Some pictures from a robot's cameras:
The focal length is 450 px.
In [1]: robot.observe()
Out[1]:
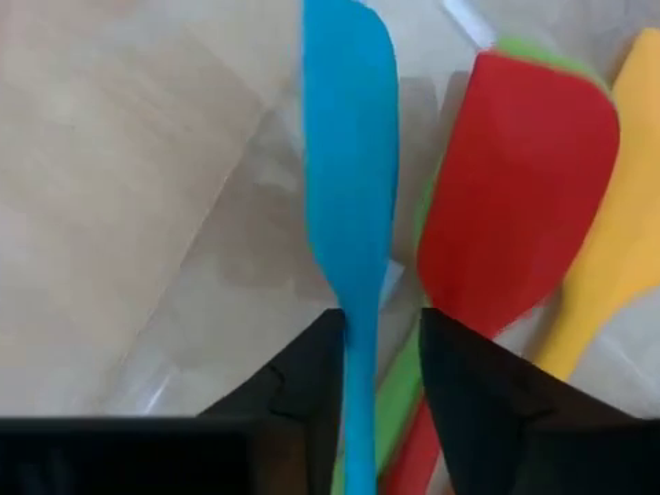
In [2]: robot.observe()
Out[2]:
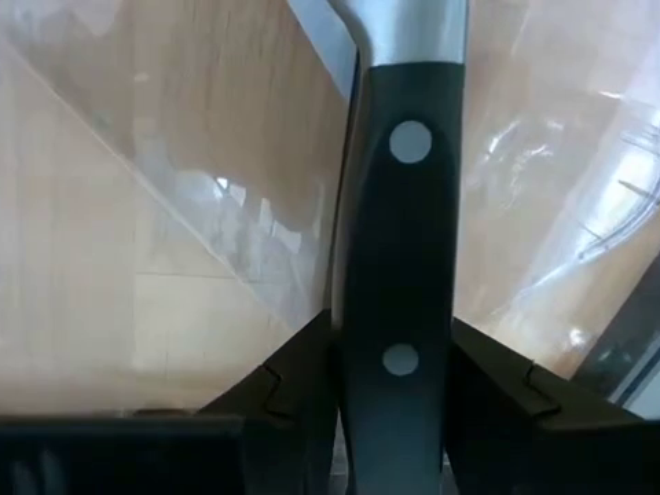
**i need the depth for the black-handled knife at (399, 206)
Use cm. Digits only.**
6.9

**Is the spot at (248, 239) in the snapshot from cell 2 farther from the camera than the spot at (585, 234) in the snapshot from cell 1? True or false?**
True.

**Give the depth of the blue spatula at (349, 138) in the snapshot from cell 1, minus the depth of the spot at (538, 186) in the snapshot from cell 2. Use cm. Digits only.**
-6.1

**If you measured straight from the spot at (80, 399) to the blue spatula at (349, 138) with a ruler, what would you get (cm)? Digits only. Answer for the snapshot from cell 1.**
13.0

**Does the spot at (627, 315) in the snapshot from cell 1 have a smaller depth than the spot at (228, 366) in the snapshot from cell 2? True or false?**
True.

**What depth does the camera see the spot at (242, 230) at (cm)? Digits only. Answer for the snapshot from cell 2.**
13.6

